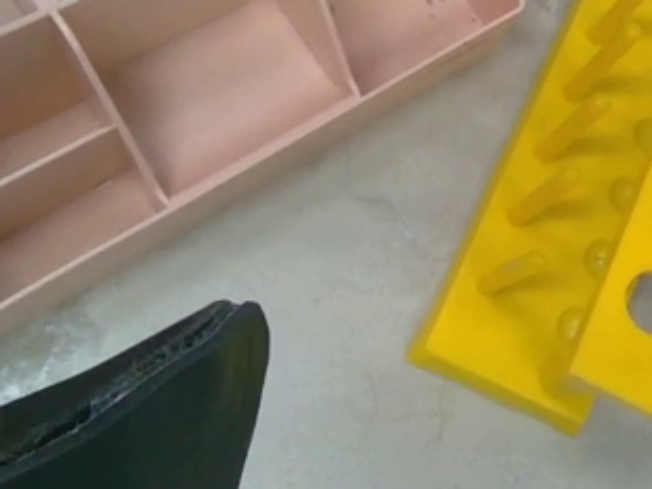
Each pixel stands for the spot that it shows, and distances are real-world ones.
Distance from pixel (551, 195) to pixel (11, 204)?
Around 18.7 centimetres.

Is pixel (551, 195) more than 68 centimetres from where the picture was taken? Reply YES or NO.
NO

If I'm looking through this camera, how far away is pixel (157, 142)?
Close to 35.5 centimetres.

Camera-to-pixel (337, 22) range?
I'd estimate 39.7 centimetres.

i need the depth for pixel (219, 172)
It's roughly 33.7 centimetres from the lens.

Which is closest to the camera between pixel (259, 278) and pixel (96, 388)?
Looks like pixel (96, 388).

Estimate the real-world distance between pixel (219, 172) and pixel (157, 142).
About 3.2 centimetres apart.

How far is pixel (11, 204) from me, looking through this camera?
It's roughly 33.2 centimetres from the lens.

